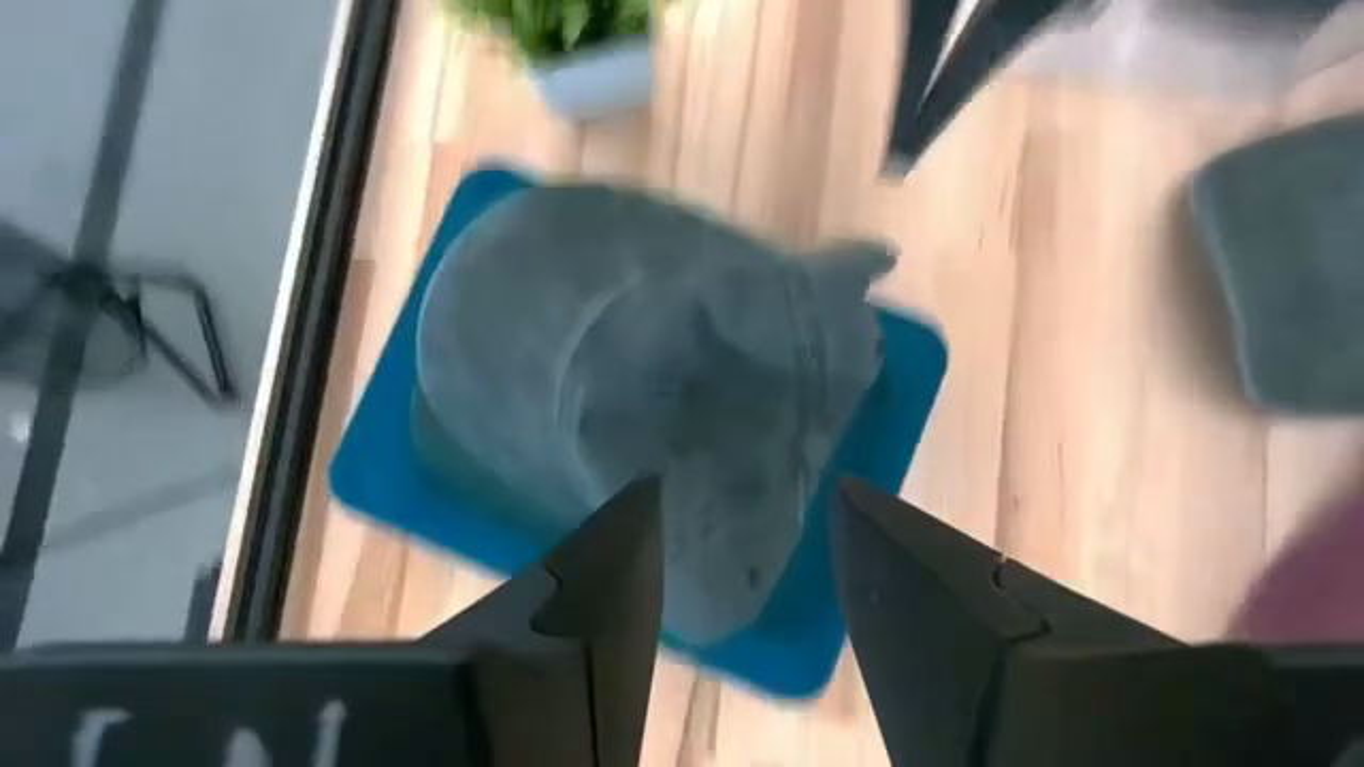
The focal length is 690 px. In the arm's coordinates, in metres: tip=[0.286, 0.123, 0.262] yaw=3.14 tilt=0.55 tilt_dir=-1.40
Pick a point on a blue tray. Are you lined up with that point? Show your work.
Blue tray: at (778, 653)
Going straight down, the gripper lands at: (760, 520)
Error right in the image ~ 0.006 m
Error up in the image ~ -0.059 m
Image right, in the arm's axes = (cos(yaw), sin(yaw)) = (cos(3.14), sin(3.14)) = (-1.000, 0.002)
Image up, in the arm's axes = (-sin(yaw), cos(yaw)) = (-0.002, -1.000)
Move = error right * image right + error up * image up = 0.006 * (-1.000, 0.002) + (-0.059) * (-0.002, -1.000) = (-0.006, 0.059) m
Target = tip + move = (0.286, 0.123) + (-0.006, 0.059) = (0.280, 0.182) m
Distance to move = sqrt((-0.006)**2 + 0.059**2) = 0.059 m
Lined up (within 0.02 m)? 0.059 >= 0.02, so no
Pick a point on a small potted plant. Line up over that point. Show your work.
Small potted plant: at (580, 39)
Going straight down, the gripper lands at: (760, 520)
Error right in the image ~ -0.081 m
Error up in the image ~ 0.228 m
Image right, in the arm's axes = (cos(yaw), sin(yaw)) = (cos(3.14), sin(3.14)) = (-1.000, 0.002)
Image up, in the arm's axes = (-sin(yaw), cos(yaw)) = (-0.002, -1.000)
Move = error right * image right + error up * image up = -0.081 * (-1.000, 0.002) + 0.228 * (-0.002, -1.000) = (0.081, -0.228) m
Target = tip + move = (0.286, 0.123) + (0.081, -0.228) = (0.367, -0.105) m
Distance to move = sqrt(0.081**2 + (-0.228)**2) = 0.242 m
Already lined up (within 0.02 m)? 0.242 >= 0.02, so no
